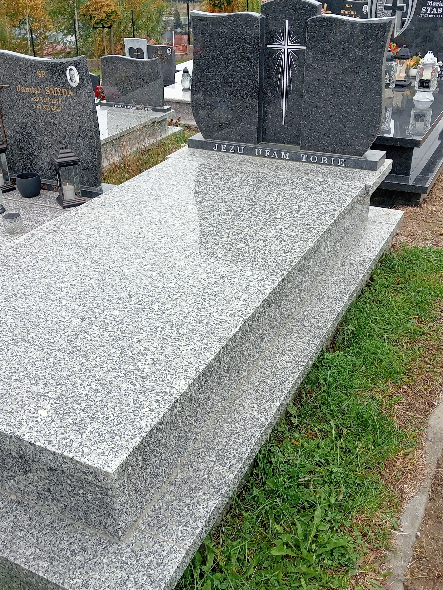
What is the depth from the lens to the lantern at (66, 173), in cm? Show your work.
Edge pixels: (62, 146), (72, 206)
Actual span across the view ≈ 29.0 cm
Span in the image = √((72 − 62)² + (206 − 146)²) = 61 px
Focal length ≈ 640 px
Depth = focal length × actual span / span in the image = 640 × 29.0 / 61 = 304.3 cm
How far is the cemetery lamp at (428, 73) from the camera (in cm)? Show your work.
Edge pixels: (430, 50), (423, 101)
Actual span across the view ≈ 33.0 cm
Span in the image = √((430 − 423)² + (101 − 50)²) = 51 px
Depth = focal length × actual span / span in the image = 640 × 33.0 / 51 = 414.1 cm
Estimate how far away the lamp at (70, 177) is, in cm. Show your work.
Edge pixels: (62, 146), (71, 206)
Actual span across the view ≈ 29.1 cm
Span in the image = √((71 − 62)² + (206 − 146)²) = 61 px
Depth = focal length × actual span / span in the image = 640 × 29.1 / 61 = 305.3 cm
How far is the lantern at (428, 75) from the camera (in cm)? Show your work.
Edge pixels: (430, 51), (424, 101)
Actual span across the view ≈ 32.7 cm
Span in the image = √((430 − 424)² + (101 − 51)²) = 50 px
Depth = focal length × actual span / span in the image = 640 × 32.7 / 50 = 418.6 cm
